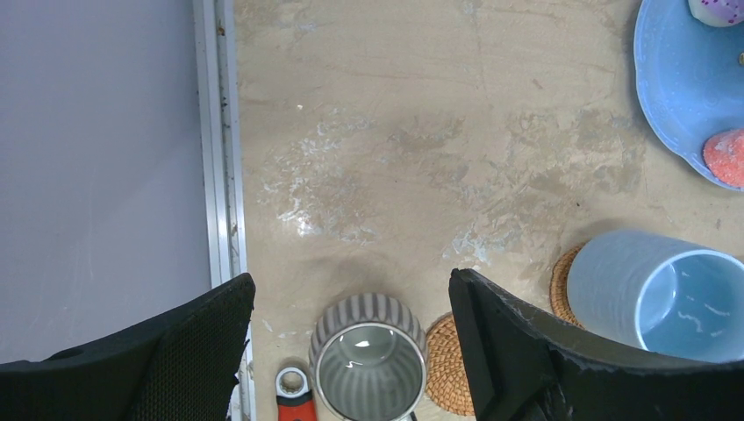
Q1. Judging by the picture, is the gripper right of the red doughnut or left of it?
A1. left

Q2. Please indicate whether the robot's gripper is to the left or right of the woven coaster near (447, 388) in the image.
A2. left

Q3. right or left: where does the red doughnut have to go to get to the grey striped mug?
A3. left

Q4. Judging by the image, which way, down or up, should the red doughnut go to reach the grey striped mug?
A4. down

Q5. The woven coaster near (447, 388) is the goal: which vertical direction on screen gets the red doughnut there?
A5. down

